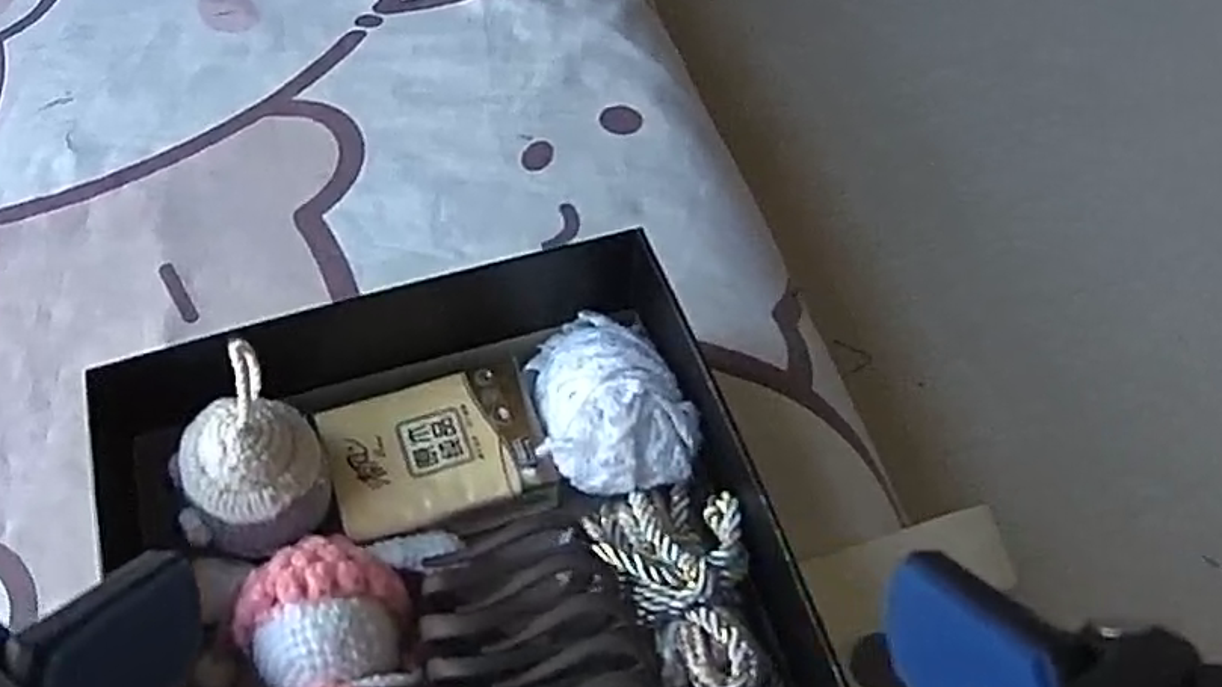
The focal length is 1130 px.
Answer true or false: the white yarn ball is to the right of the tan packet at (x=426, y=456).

True.

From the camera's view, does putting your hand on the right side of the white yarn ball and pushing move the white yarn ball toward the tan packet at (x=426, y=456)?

Yes.

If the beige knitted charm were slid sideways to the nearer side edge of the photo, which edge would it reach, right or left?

Left.

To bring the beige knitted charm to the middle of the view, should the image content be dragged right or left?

Right.

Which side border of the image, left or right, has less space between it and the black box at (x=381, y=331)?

Left.

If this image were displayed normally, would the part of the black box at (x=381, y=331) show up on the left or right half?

Left.

